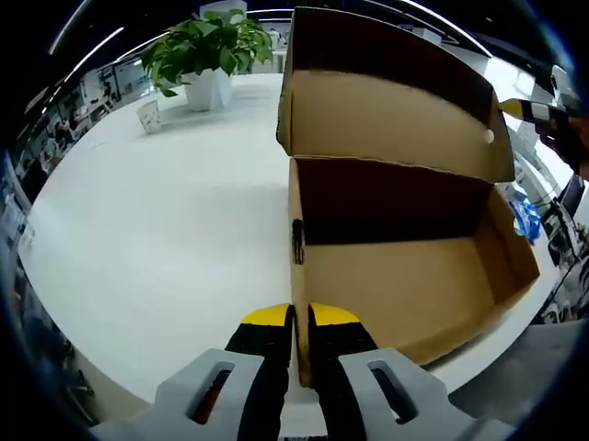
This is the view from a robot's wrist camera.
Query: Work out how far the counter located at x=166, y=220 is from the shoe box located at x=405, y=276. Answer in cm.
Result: ~29.1 cm.
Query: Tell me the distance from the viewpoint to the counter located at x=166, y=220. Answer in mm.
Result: ~210 mm.
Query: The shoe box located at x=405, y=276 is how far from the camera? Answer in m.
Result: ~0.171 m.
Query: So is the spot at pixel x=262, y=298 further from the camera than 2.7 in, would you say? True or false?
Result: True.
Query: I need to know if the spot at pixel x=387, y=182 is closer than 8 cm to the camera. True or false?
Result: False.
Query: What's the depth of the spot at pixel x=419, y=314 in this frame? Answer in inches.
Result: ~5.7 in.
